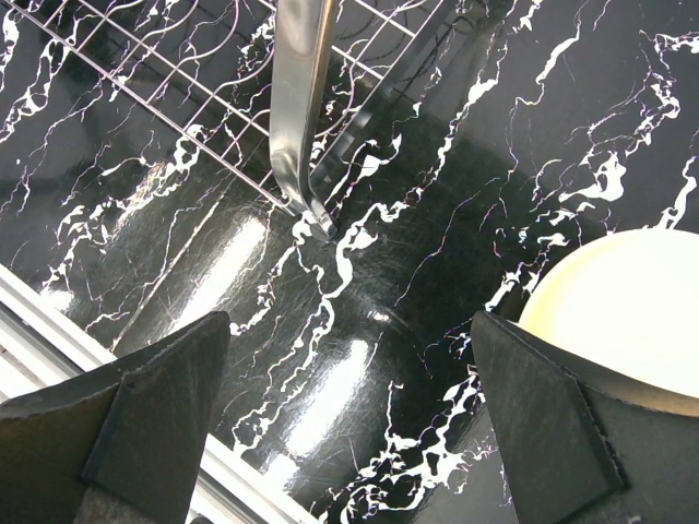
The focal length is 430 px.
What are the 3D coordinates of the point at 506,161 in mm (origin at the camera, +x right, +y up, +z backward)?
(123, 85, -344)

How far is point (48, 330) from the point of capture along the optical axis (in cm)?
36.8

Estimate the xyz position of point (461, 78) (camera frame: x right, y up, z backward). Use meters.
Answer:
(0.090, 0.157, -0.354)

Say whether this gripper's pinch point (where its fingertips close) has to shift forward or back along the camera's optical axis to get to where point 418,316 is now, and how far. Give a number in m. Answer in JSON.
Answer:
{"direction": "forward", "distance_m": 0.189}

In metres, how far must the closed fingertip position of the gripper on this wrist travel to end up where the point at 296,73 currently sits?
0.094

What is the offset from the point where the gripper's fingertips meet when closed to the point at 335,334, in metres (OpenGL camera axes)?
(-0.013, -0.035, -0.194)

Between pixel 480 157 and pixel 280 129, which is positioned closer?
pixel 280 129

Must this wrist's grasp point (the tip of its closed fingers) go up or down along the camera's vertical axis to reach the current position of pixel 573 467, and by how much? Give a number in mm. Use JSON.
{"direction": "down", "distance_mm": 19}

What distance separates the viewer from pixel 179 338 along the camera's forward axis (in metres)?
0.113

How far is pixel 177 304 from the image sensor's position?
358 millimetres

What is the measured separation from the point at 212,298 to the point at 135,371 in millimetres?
274

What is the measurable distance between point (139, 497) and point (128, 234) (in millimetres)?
327

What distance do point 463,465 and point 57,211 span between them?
0.405 metres

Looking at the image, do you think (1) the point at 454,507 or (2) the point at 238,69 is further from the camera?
(2) the point at 238,69

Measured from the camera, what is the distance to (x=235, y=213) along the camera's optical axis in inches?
14.21

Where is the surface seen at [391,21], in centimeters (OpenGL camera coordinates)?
(3.2, 21.1, -36.5)

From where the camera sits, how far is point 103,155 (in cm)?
37.8

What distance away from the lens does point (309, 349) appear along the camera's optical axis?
344 millimetres

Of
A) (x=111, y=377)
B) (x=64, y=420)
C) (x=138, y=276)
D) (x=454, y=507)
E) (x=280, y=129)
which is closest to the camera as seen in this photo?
(x=64, y=420)

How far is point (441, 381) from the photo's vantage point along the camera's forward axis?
0.332m

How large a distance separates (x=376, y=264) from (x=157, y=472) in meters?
0.261

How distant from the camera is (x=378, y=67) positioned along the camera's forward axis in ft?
1.187

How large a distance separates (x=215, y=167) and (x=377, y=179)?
13.9 cm

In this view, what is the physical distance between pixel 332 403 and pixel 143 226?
0.220 metres

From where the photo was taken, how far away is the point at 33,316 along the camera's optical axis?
370 millimetres

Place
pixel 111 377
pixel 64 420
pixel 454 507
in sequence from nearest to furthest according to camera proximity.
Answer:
pixel 64 420 → pixel 111 377 → pixel 454 507

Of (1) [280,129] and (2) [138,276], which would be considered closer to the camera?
(1) [280,129]
